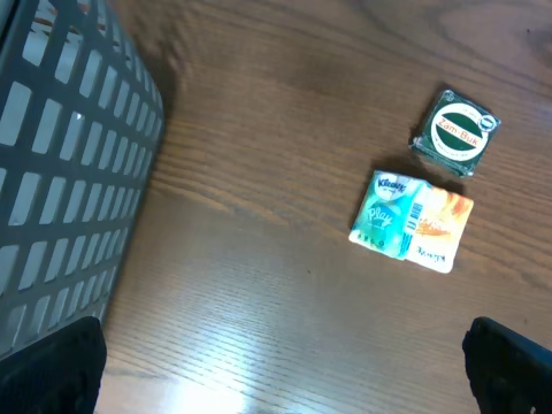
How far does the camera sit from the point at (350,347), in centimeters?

37.5 centimetres

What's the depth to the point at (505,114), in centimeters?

37.9 centimetres

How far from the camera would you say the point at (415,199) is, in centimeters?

33.6 centimetres

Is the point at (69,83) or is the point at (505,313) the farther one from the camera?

the point at (505,313)

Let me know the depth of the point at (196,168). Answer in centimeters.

38.7 centimetres

